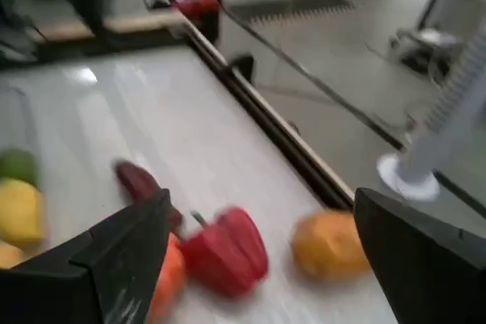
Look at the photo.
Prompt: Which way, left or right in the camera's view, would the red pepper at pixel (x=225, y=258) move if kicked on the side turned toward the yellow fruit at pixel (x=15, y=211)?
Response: right

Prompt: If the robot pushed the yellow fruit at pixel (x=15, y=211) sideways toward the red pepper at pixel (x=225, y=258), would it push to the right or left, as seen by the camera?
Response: right

